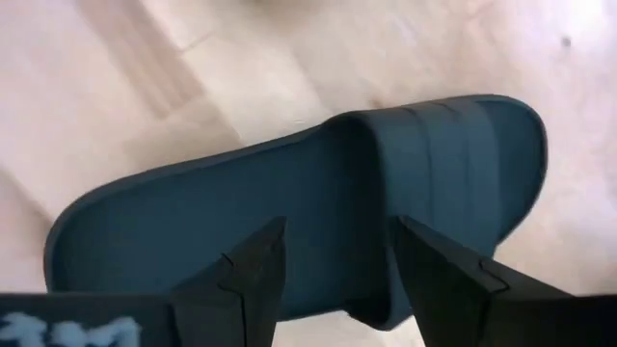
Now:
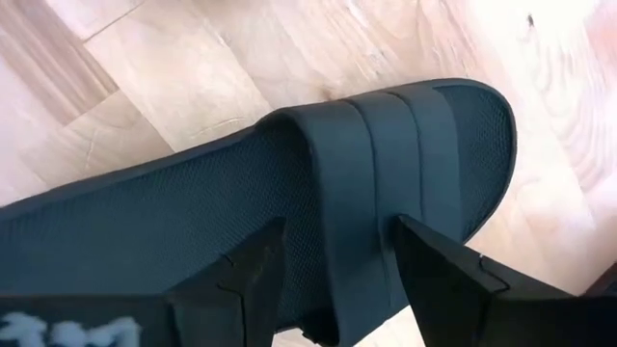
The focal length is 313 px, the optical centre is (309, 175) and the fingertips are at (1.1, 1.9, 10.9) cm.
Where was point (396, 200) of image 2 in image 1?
[446, 200]
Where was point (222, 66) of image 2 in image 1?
[289, 76]
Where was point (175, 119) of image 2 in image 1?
[248, 118]
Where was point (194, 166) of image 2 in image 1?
[265, 158]
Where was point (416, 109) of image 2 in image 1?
[463, 120]
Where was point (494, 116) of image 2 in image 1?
[527, 130]
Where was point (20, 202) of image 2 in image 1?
[117, 182]
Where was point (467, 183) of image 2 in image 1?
[504, 188]
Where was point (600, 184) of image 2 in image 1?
out of view
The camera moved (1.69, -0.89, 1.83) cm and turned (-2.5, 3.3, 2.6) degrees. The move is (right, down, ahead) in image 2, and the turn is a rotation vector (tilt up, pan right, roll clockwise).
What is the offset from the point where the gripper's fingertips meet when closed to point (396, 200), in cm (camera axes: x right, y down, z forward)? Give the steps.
Same point in image 1: (446, 200)
Lens distortion: small
With the camera's turn undone = (446, 200) rotated by (2.5, -3.3, -2.6) degrees = (425, 180)
Parallax in x = 425 - 396 = 29 px
Pixels from centre = 425 - 309 = 116 px
Depth = (focal length * move right - pixels from centre * move ahead) / parallax = (313 * 1.69 - 116 * 1.83) / 29 = (528.97 - 212.28) / 29 = 316.69 / 29 = 10.9 cm
Right of the camera = (x - centre x) * depth / focal length = (396 - 309) * 10.9 / 313 = 3.0 cm
Down from the camera = (y - centre y) * depth / focal length = (200 - 175) * 10.9 / 313 = 0.9 cm
From the fingertips = (right, down, depth) - fingertips = (3.0, 0.9, 10.9) - (1.1, 1.9, 10.9) = (1.9, -1.0, 0.0) cm
If I closed now, would that point be between the fingertips? yes
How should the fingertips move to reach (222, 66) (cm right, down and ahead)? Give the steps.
Same point in image 1: (289, 76)
Lens distortion: small
With the camera's turn undone = (289, 76) rotated by (2.5, -3.3, -2.6) degrees = (265, 62)
Parallax in x = 265 - 222 = 43 px
Pixels from centre = 265 - 309 = -44 px
Depth = (focal length * move right - pixels from centre * move ahead) / parallax = (313 * 1.69 - (-44) * 1.83) / 43 = (528.97 - (-80.52)) / 43 = 609.49 / 43 = 14.2 cm
Right of the camera = (x - centre x) * depth / focal length = (222 - 309) * 14.2 / 313 = -3.9 cm
Down from the camera = (y - centre y) * depth / focal length = (66 - 175) * 14.2 / 313 = -4.9 cm
From the fingertips = (right, down, depth) - fingertips = (-3.9, -4.9, 14.2) - (1.1, 1.9, 10.9) = (-5.0, -6.8, 3.3) cm
If I closed now, would that point be between the fingertips? no
